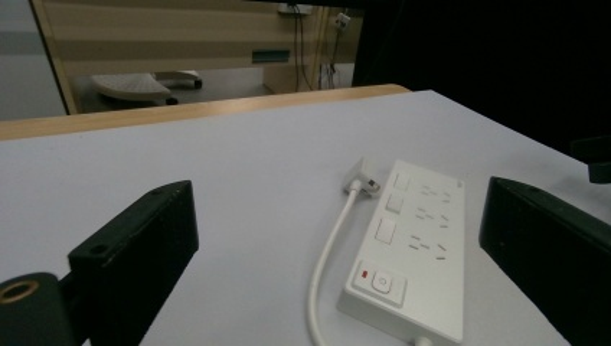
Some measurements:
From where the picture was taken, point (x=38, y=261) is about 9 in away.
In camera coordinates, point (x=185, y=25) has a depth of 52 in.
Point (x=244, y=315) and point (x=16, y=191) sit about 10 in from each other.
The distance from the camera to point (x=16, y=191) is 12 in.
Between point (x=388, y=159) and point (x=300, y=103), the one lying at greater depth is point (x=300, y=103).
